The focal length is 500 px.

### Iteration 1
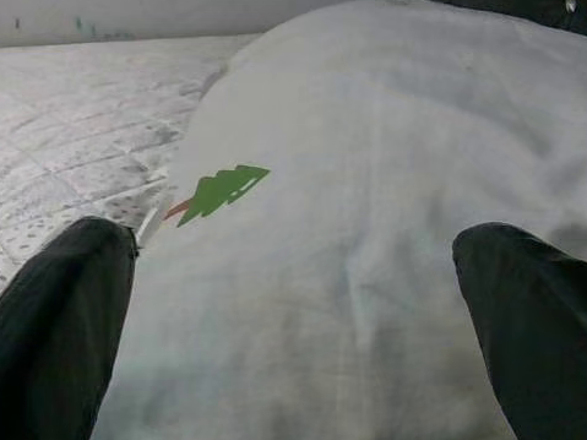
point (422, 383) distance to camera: 162 mm.
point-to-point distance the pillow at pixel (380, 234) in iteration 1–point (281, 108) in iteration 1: 121 mm.

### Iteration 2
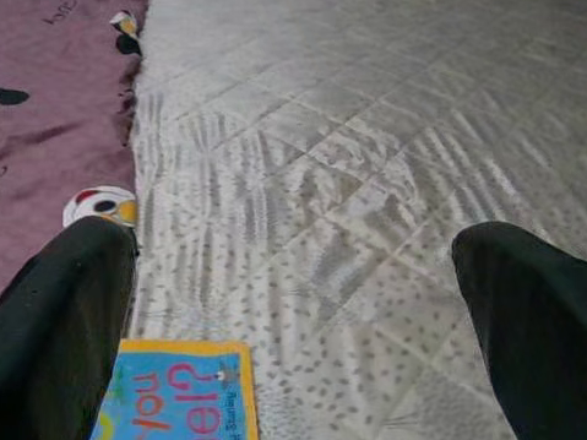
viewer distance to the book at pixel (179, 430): 389 mm.
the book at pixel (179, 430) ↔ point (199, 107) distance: 492 mm.
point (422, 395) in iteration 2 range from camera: 449 mm.
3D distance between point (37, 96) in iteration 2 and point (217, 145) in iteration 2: 275 mm.
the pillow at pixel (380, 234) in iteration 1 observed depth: 185 mm.
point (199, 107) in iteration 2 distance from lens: 745 mm.
